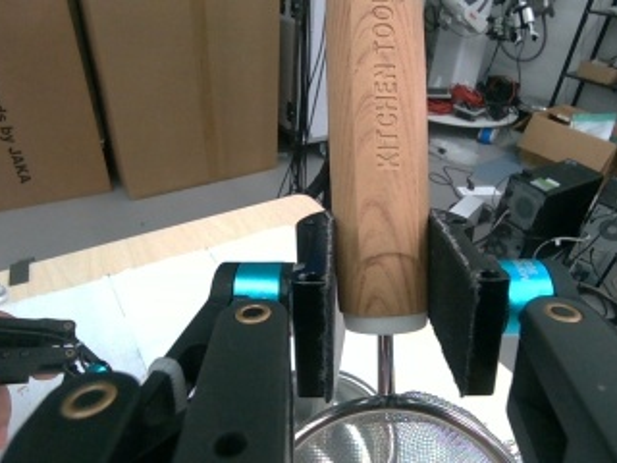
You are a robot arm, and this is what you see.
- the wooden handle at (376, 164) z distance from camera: 10 centimeters
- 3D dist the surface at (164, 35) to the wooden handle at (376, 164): 178 centimeters
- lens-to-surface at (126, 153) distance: 178 centimeters
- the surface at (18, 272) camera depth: 57 centimeters
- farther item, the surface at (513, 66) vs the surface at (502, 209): the surface at (513, 66)
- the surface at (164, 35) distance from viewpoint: 162 centimeters
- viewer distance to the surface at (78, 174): 182 centimeters
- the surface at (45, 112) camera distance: 163 centimeters
